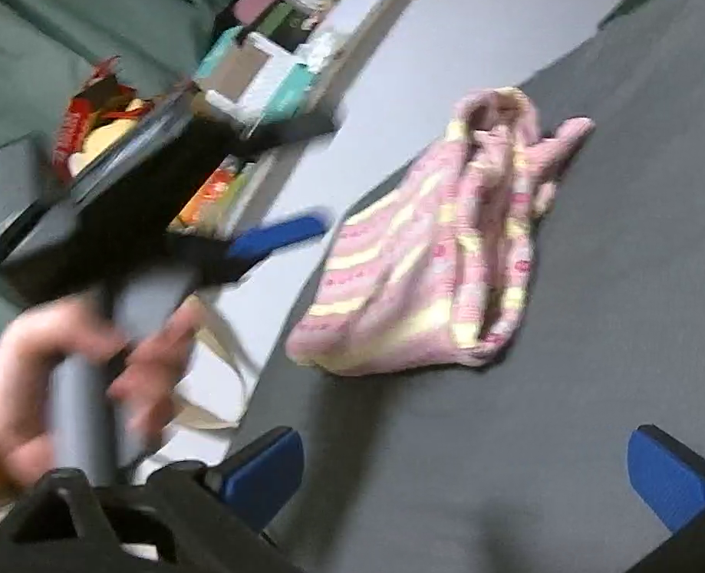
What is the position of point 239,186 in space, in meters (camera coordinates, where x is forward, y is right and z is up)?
(0.811, -0.166, 0.142)

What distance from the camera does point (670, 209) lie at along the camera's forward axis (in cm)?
21.5

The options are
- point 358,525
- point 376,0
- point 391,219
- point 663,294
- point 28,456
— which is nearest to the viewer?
point 663,294

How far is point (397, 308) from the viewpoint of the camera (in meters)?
0.33

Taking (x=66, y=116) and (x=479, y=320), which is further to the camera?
(x=66, y=116)

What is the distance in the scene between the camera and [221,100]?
0.92m

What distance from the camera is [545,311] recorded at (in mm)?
265

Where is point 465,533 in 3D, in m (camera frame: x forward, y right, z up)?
(0.232, 0.046, -0.109)

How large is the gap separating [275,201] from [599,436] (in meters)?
0.69

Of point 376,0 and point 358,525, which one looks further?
point 376,0

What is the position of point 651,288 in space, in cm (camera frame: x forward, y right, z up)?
(20.5, 11.8, -0.1)

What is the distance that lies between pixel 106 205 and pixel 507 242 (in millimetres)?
200

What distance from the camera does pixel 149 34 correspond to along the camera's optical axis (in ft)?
4.60

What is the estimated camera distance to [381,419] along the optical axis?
366mm

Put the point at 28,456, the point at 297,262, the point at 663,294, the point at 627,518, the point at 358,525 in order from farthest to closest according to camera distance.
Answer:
the point at 297,262 → the point at 358,525 → the point at 28,456 → the point at 663,294 → the point at 627,518

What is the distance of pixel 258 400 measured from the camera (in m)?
0.70

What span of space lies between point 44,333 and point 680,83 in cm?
33.4

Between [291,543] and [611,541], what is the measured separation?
28.3 centimetres

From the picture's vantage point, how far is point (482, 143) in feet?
1.03

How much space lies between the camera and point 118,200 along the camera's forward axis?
21.5cm

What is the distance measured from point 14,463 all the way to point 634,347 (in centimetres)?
28.4

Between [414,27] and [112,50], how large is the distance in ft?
2.82

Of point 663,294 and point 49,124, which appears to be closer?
point 663,294
